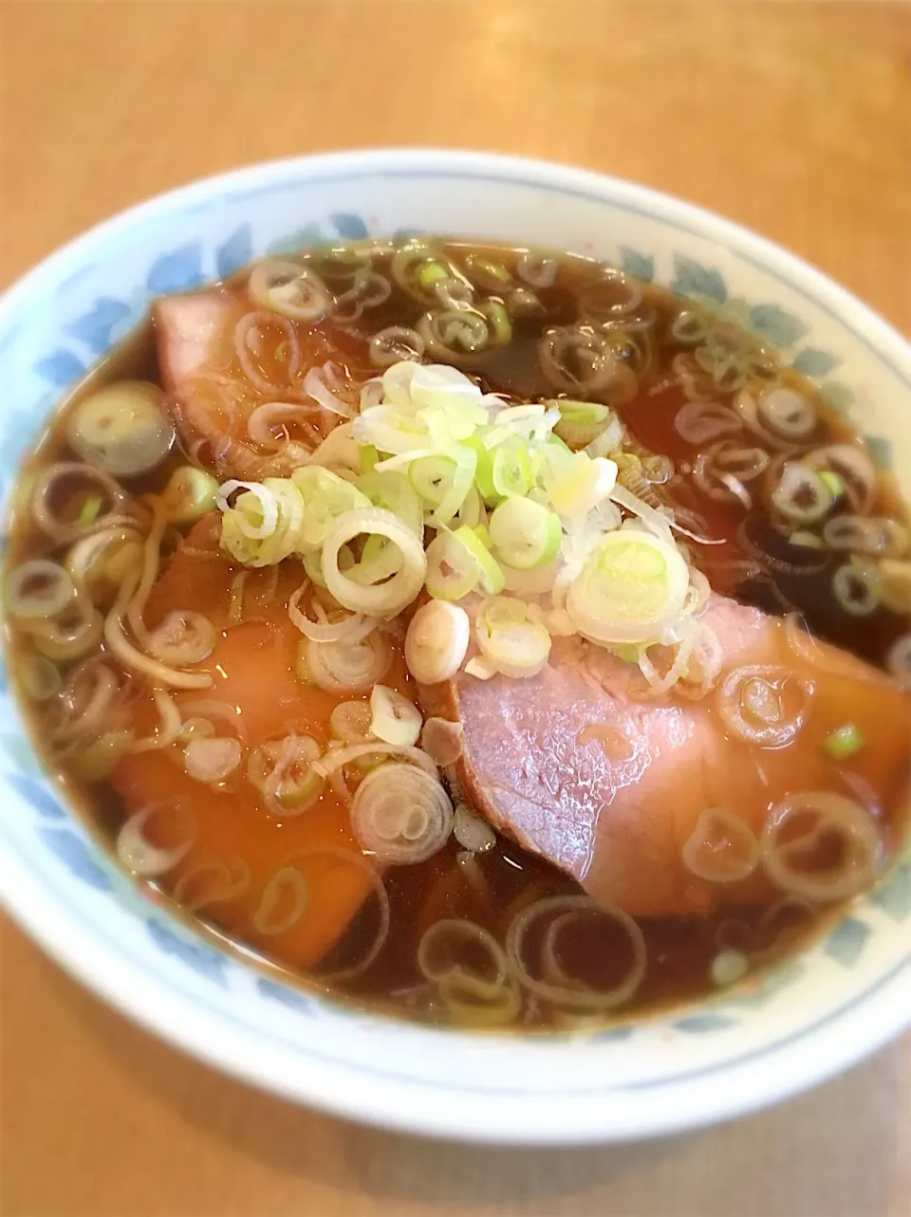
Input: From where this photo was taken, how far away is the sliced green onion at (628, 589)? Measure in millimeters.
Output: 259 mm
Input: What's the camera's distance to the spot at (909, 472)? Measure in millimeters.
Output: 293 mm
Input: nearer the camera? the spot at (767, 804) or the spot at (458, 322)
Output: the spot at (767, 804)
Input: Depth of the spot at (908, 671) from the viewer? Measure in millimeters.
Output: 278 mm
